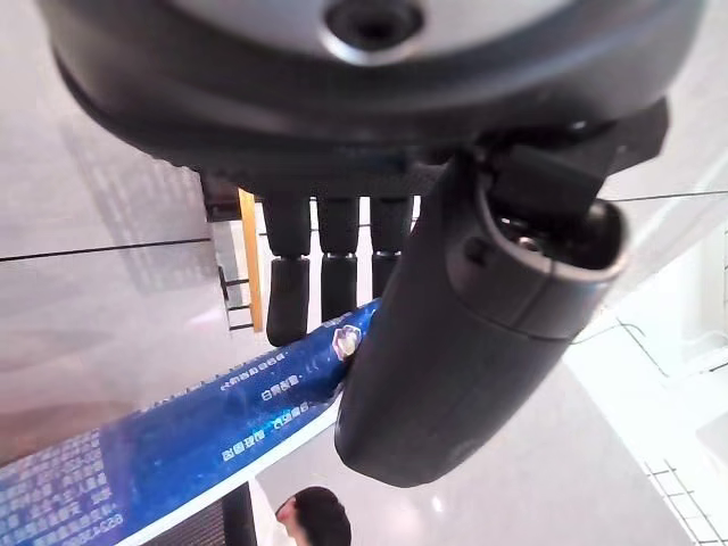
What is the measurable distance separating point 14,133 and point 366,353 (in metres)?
0.41

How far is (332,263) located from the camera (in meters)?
0.14

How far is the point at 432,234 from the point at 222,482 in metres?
0.09

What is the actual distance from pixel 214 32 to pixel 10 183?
0.44 meters

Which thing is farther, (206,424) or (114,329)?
(114,329)

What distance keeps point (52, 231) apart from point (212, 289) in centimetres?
21.3

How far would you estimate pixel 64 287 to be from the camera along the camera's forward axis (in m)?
0.46

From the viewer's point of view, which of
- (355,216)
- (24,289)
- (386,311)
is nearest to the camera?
(386,311)

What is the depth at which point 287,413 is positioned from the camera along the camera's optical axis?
4.04 inches

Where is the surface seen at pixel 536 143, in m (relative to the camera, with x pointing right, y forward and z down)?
(0.024, 0.049, -0.020)

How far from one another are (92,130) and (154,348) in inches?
17.23

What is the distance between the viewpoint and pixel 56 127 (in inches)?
12.09

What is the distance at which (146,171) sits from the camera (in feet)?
1.21

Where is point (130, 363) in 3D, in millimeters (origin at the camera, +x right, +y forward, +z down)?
(-446, 649, 149)

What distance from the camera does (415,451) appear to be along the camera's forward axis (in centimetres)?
8.3

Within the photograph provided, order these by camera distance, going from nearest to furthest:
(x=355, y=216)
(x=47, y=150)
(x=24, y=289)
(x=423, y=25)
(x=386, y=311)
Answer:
(x=423, y=25) → (x=386, y=311) → (x=355, y=216) → (x=47, y=150) → (x=24, y=289)

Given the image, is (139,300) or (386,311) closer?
(386,311)

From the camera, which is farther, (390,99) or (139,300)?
(139,300)

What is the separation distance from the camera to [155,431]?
0.283ft

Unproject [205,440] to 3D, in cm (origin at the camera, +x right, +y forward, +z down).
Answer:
(-4.2, 9.0, 4.1)

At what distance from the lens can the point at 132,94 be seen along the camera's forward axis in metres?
0.05

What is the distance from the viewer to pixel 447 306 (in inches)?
2.25
